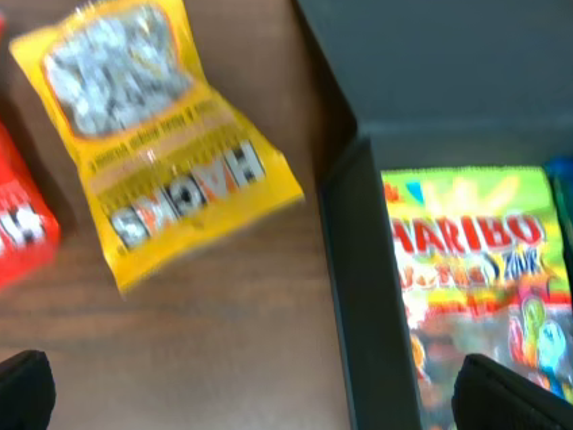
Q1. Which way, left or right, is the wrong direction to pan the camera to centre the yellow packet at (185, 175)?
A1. right

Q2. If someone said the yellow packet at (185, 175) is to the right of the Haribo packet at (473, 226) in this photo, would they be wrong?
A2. yes

